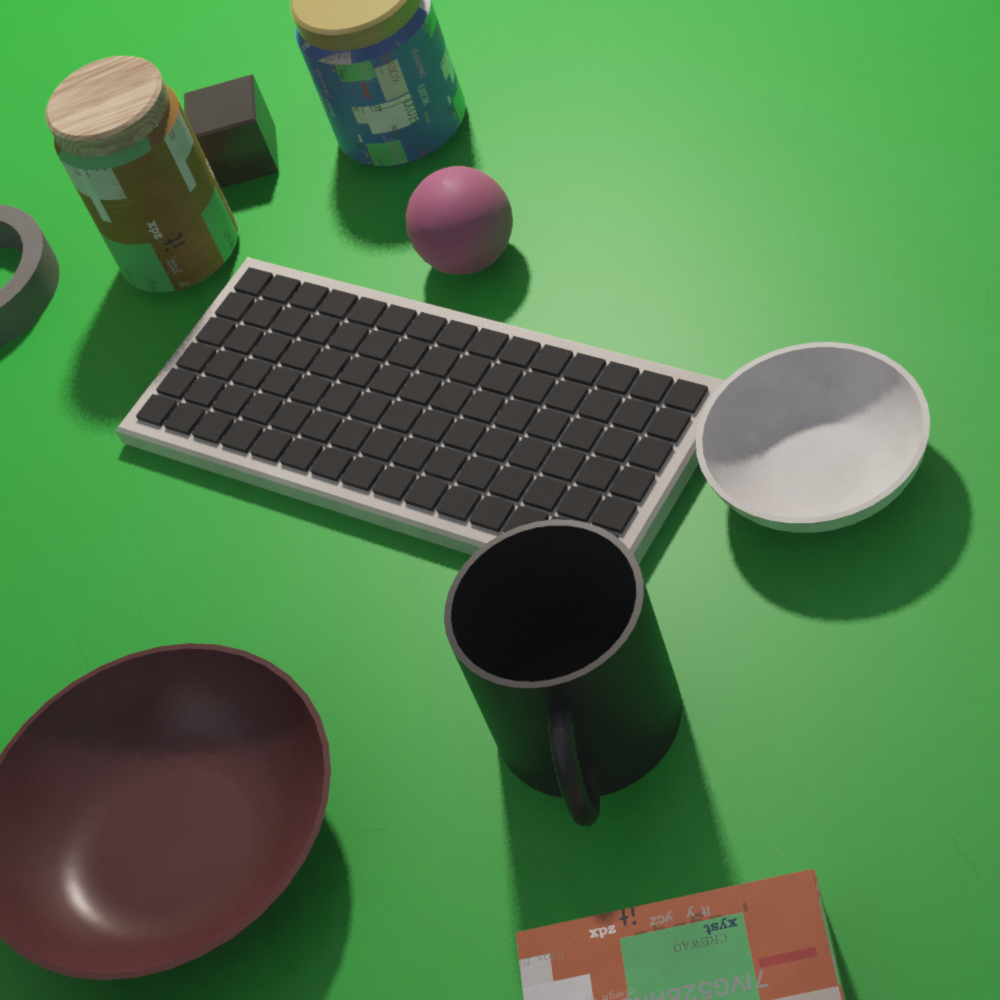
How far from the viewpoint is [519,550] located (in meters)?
0.916

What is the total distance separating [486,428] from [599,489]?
0.075m

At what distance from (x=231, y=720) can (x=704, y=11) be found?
0.517 meters

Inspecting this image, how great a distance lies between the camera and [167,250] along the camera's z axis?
115.9cm

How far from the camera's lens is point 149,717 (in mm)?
991

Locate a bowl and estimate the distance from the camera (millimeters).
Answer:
[157, 810], 970 millimeters

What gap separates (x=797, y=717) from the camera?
0.922 metres

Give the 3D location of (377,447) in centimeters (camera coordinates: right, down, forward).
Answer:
(-6.1, -2.6, 105.7)

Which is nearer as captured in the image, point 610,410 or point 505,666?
point 505,666

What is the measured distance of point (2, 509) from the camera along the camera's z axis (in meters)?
1.118

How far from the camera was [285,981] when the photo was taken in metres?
0.904

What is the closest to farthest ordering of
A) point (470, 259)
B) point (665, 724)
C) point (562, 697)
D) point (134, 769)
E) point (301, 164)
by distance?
1. point (562, 697)
2. point (665, 724)
3. point (134, 769)
4. point (470, 259)
5. point (301, 164)

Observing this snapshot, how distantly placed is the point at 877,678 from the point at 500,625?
166 millimetres

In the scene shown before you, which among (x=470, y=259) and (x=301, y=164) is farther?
(x=301, y=164)

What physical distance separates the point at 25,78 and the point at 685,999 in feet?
2.609

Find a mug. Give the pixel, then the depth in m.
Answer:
(556, 629), 0.963 m

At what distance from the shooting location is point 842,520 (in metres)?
0.945

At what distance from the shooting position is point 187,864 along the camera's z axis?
3.109 feet

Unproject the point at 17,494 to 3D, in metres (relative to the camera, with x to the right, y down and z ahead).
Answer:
(-0.255, -0.003, 1.122)
